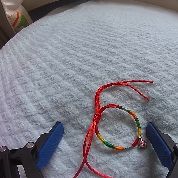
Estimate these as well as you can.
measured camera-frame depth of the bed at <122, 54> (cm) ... 16.3
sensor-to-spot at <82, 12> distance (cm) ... 36.9
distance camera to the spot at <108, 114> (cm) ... 10.8
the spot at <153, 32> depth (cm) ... 21.0
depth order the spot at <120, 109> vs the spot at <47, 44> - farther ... spot at <47, 44>
